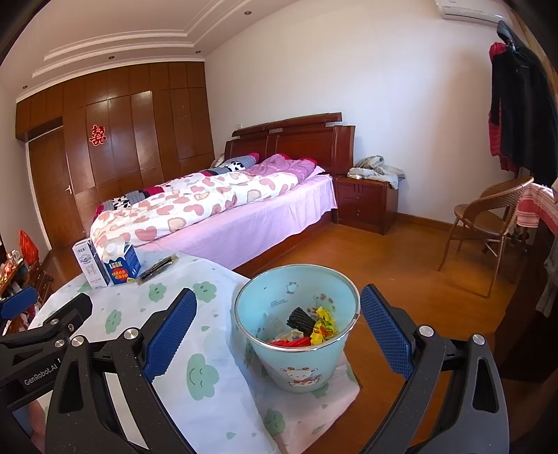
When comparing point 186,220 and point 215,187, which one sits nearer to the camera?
point 186,220

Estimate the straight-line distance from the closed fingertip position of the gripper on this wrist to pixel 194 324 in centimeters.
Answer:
24.6

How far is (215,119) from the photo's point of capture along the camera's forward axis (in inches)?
137.28

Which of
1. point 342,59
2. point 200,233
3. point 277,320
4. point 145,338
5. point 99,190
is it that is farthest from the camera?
point 99,190

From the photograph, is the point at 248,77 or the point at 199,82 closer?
the point at 248,77

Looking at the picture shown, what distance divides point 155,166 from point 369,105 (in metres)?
3.221

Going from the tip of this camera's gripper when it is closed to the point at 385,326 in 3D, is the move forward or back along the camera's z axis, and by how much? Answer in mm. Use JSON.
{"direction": "back", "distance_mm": 47}

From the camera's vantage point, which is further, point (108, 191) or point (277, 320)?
point (108, 191)

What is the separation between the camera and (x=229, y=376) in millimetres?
239

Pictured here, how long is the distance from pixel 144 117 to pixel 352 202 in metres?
3.351

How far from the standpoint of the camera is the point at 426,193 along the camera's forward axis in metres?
1.657

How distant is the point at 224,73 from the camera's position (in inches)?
113.63

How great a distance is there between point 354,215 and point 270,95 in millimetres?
1927

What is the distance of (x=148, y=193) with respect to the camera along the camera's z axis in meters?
1.757

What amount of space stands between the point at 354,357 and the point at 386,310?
919 mm

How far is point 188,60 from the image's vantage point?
2844 mm

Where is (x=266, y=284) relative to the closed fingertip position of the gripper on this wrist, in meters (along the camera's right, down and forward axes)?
(-0.021, 0.080, 0.321)

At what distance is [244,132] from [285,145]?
90.8 cm

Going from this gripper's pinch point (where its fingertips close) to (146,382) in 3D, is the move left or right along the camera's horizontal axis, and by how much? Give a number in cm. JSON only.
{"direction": "left", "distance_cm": 4.3}

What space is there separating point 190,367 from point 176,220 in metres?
1.014

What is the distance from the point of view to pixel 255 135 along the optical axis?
275.0cm

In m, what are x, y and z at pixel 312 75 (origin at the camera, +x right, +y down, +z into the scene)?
(0.413, -1.738, 1.961)

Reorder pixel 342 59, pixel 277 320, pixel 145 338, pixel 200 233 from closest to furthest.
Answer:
pixel 145 338
pixel 277 320
pixel 200 233
pixel 342 59

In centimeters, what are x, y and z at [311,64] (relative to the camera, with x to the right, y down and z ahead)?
(40.0, -187.4, 190.7)

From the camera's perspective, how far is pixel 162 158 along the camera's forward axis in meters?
3.130

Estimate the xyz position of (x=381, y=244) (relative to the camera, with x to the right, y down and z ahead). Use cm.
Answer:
(86.5, 12.4, 162.4)

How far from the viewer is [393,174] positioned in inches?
66.11
